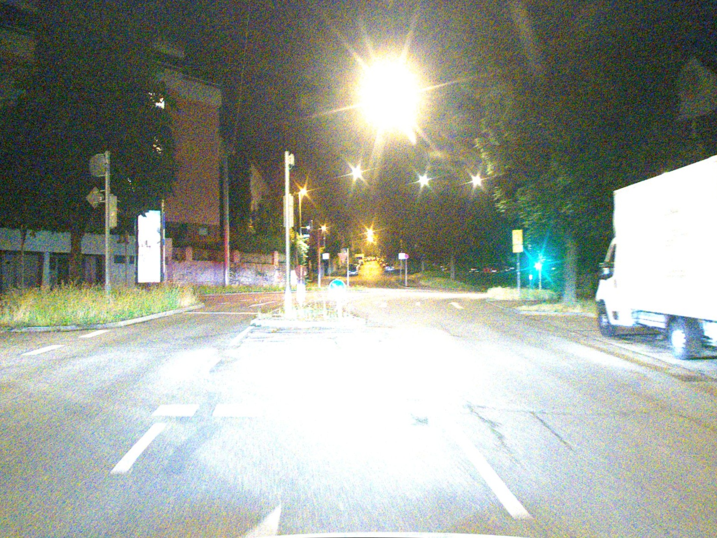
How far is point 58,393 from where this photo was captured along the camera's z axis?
875cm

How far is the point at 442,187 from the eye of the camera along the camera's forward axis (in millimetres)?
73292

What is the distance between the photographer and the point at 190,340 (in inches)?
579

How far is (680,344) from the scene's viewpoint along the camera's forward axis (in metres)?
12.3

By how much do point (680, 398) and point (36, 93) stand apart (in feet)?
89.2

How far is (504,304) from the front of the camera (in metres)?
28.8

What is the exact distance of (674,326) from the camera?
41.2 feet

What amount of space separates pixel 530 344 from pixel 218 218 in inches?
1596

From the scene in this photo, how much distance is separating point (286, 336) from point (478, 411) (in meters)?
8.65

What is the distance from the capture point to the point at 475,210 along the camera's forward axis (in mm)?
72006

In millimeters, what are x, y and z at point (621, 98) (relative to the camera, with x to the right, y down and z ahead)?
(7827, -4837, 21492)

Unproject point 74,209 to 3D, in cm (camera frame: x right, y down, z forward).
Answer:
(-1144, -229, 2914)

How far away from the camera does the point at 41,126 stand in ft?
97.8

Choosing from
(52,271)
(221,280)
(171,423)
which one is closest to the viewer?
(171,423)

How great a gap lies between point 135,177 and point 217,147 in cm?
2314

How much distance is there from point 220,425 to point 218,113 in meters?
48.0

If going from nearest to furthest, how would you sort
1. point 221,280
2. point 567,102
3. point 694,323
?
point 694,323 < point 567,102 < point 221,280

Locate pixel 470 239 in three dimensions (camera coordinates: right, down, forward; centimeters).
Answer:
(1116, -281, 7229)

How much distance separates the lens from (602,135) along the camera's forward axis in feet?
69.5

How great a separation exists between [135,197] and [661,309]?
2357cm

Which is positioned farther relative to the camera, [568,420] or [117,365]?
[117,365]

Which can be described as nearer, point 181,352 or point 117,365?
point 117,365

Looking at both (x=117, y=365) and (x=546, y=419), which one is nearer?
(x=546, y=419)
